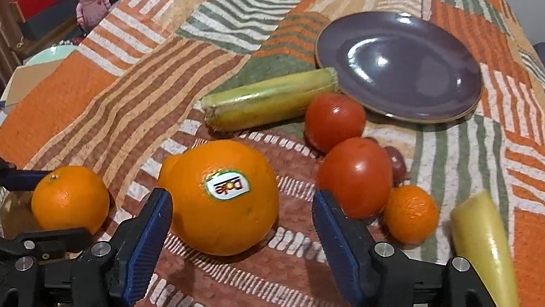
Is the part of the purple plate located at (397, 63) lost if only the left half of the frame is kept?
Answer: Yes.
Trimming the image from the bottom edge upward, which of the yellow-green stalk located at (271, 103) or the stickered orange located at (224, 198) stays visible longer?
Answer: The yellow-green stalk.
